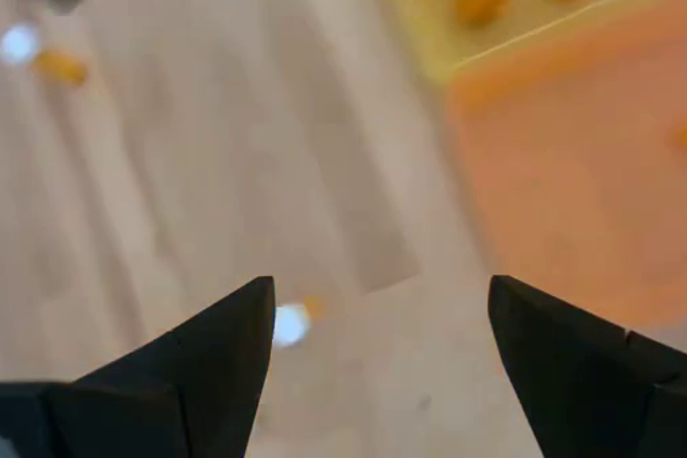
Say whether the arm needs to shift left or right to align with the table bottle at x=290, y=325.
left
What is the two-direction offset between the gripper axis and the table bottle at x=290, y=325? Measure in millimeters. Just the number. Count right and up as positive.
-43, -111
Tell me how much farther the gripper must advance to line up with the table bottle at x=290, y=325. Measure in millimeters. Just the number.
147
